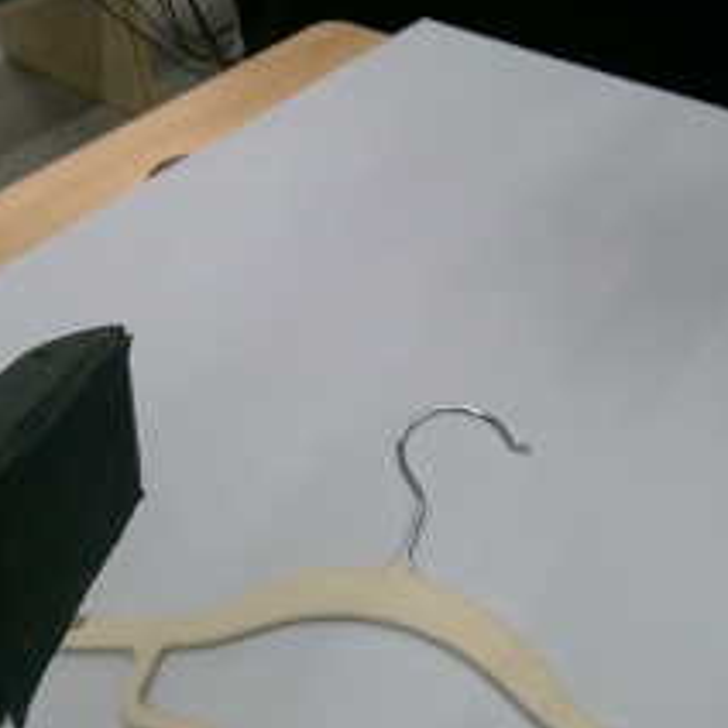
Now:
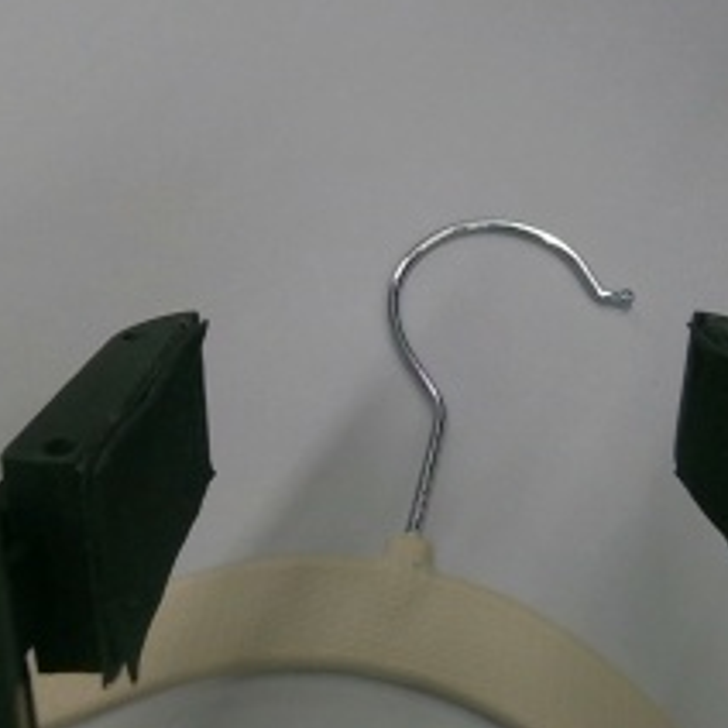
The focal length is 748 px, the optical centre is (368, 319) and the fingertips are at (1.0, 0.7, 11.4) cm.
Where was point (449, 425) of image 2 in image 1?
[428, 508]
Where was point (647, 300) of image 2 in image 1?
[539, 450]
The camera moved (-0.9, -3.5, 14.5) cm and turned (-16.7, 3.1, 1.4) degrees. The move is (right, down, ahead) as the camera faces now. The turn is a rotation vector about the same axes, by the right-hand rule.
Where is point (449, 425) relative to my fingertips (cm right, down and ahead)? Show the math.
In image 1: (428, 508)
Lens distortion: small
Without the rotation = (428, 508) rotated by (16.7, -3.1, -1.4) degrees = (388, 285)
Shift in y = 285 - 425 = -140 px
Pixels from centre = 285 - 319 = -34 px
Depth = (focal length * move down - pixels from centre * move ahead) / shift = (748 * (-3.5) - (-34) * 14.5) / (-140) = (-2618 - (-493)) / (-140) = -2125 / (-140) = 15.2 cm
Right of the camera = (x - centre x) * depth / focal length = (449 - 368) * 15.2 / 748 = 1.6 cm
Down from the camera = (y - centre y) * depth / focal length = (425 - 319) * 15.2 / 748 = 2.2 cm
Offset = (right, down, depth) - fingertips = (1.6, 2.2, 15.2) - (1.0, 0.7, 11.4) = (0.6, 1.5, 3.8) cm
Between the fingers? no
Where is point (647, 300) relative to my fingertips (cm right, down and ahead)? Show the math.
In image 1: (539, 450)
Lens distortion: small
Without the rotation = (539, 450) rotated by (16.7, -3.1, -1.4) degrees = (496, 226)
Shift in x = 496 - 647 = -151 px
Pixels from centre = 496 - 368 = 128 px
Depth = (focal length * move right - pixels from centre * move ahead) / shift = (748 * (-0.9) - 128 * 14.5) / (-151) = (-673.2 - 1856) / (-151) = -2529.2 / (-151) = 16.7 cm
Right of the camera = (x - centre x) * depth / focal length = (647 - 368) * 16.7 / 748 = 6.2 cm
Down from the camera = (y - centre y) * depth / focal length = (300 - 319) * 16.7 / 748 = -0.4 cm
Offset = (right, down, depth) - fingertips = (6.2, -0.4, 16.7) - (1.0, 0.7, 11.4) = (5.2, -1.1, 5.3) cm
Between the fingers? no
